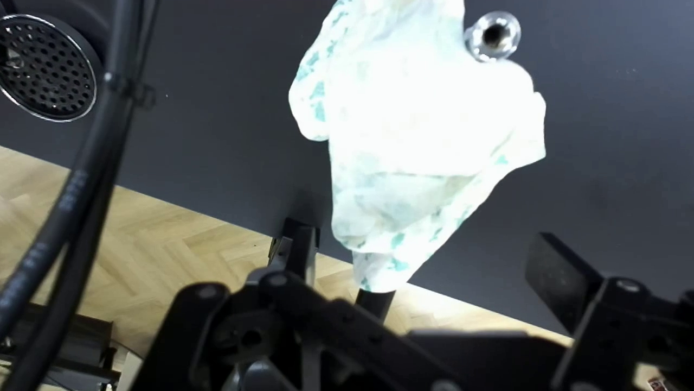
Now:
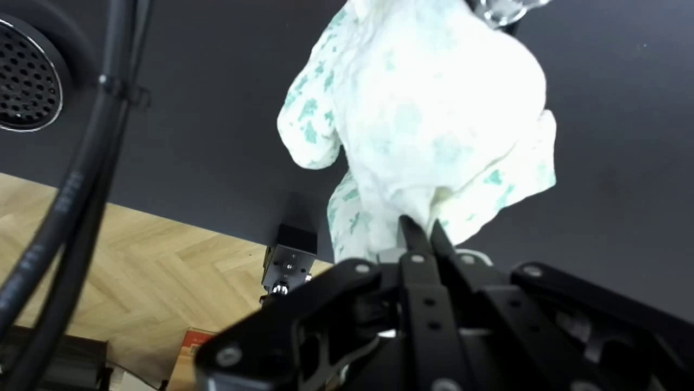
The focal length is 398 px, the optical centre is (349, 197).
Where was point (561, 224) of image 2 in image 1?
[551, 231]
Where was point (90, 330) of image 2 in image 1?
[97, 310]
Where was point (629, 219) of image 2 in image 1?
[616, 231]
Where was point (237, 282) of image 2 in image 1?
[240, 271]
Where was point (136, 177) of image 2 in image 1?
[156, 167]
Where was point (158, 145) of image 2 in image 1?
[178, 139]
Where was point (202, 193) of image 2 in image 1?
[215, 185]
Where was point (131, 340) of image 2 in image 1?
[135, 322]
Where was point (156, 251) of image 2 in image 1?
[164, 237]
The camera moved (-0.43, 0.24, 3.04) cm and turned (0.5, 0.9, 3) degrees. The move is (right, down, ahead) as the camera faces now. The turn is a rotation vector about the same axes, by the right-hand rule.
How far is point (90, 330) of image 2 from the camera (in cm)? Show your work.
Same point in image 1: (97, 310)
Lens distortion: small
With the camera's turn undone = (97, 310) rotated by (-0.5, -0.9, -3) degrees = (94, 328)
Disparity in x = 94 - 90 = 4 px, too small to triangulate
Estimated depth ≈ 160.2 cm
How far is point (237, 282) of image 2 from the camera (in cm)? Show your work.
Same point in image 1: (240, 271)
Lens distortion: small
With the camera's turn undone = (240, 271) rotated by (-0.5, -0.9, -3) degrees = (237, 281)
Disparity in y = 281 - 282 = -1 px, too small to triangulate
Estimated depth ≈ 149.3 cm
